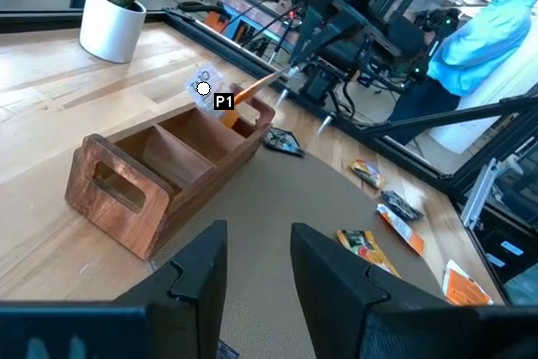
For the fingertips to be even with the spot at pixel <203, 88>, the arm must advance 27 centimeters.
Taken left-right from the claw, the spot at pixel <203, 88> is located 5 centimeters to the left.
